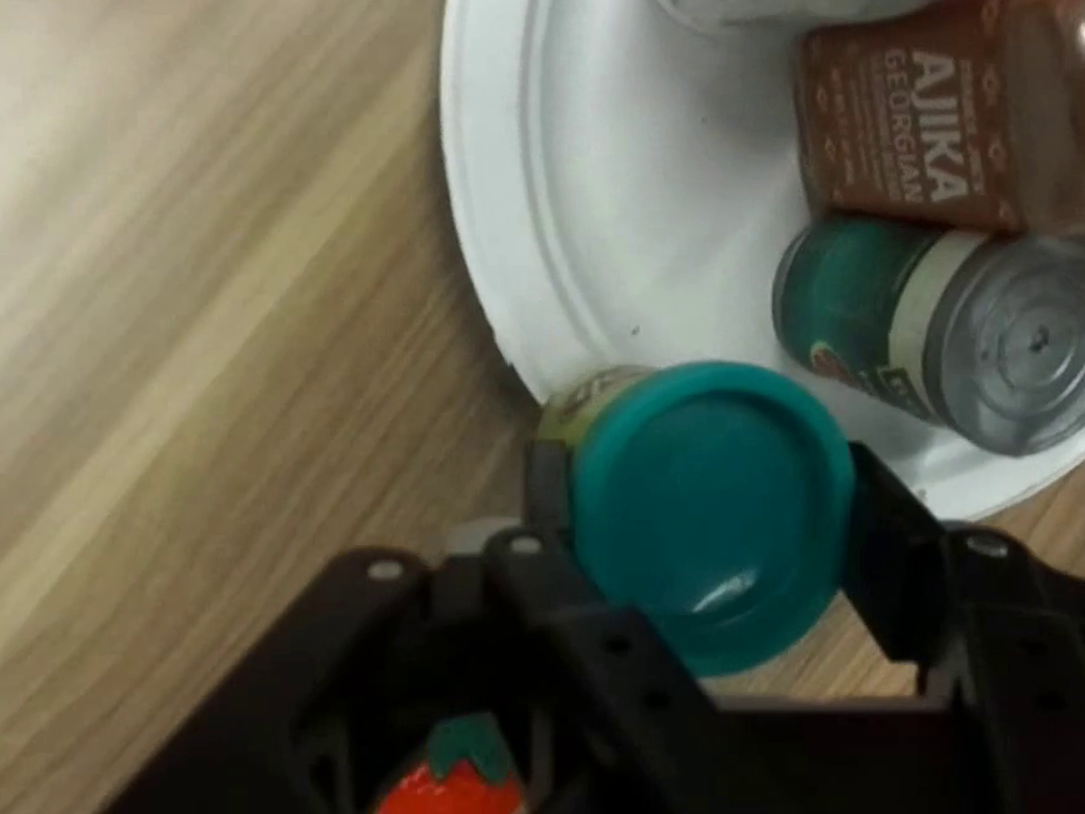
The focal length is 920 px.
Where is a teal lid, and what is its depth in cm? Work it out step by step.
Location: (713, 469)
Opposite edges: (608, 409), (829, 600)
Span in the image = √((829 − 608)² + (600 − 409)²) = 292 px
Real span ≈ 5.0 cm
Depth = focal length × real span / span in the image = 920 × 5.0 / 292 = 15.8 cm
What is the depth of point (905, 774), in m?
0.09
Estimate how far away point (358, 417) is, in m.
0.21
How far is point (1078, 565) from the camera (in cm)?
28.1
